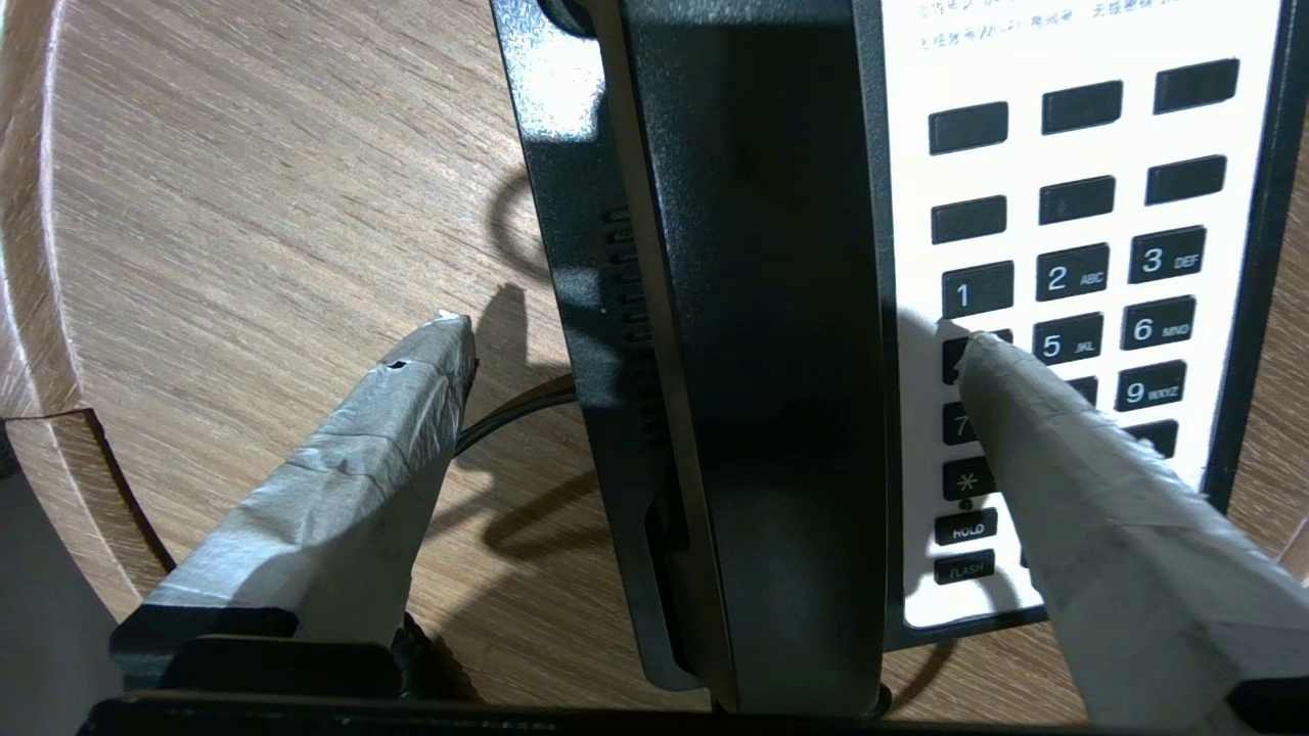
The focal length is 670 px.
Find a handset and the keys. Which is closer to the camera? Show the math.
Handset: pixel (776, 307), depth: about 11.3 cm
Keys: pixel (1083, 275), depth: about 13.5 cm
Depths: 11.3 < 13.5
Closer: handset
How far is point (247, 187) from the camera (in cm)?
17.5
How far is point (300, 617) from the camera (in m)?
0.079
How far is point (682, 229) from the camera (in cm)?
10.6
